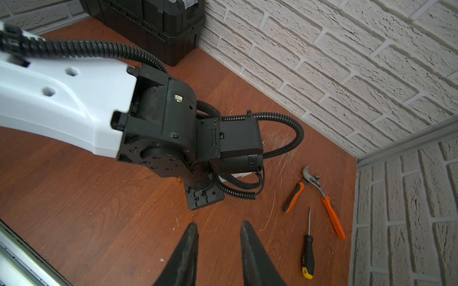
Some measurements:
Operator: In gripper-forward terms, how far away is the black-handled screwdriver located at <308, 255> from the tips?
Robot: about 175 mm
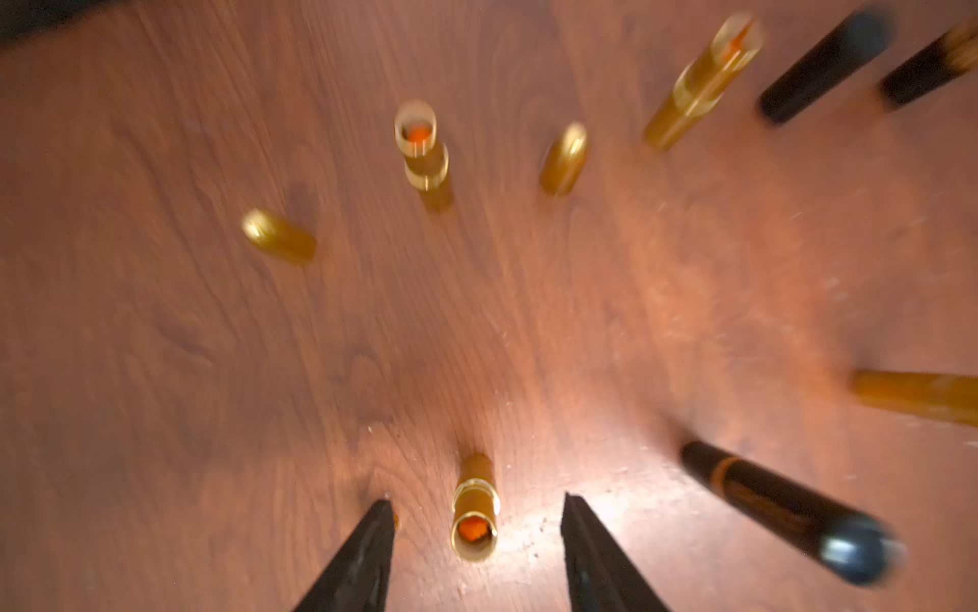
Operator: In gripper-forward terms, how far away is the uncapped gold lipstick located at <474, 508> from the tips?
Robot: about 21 mm
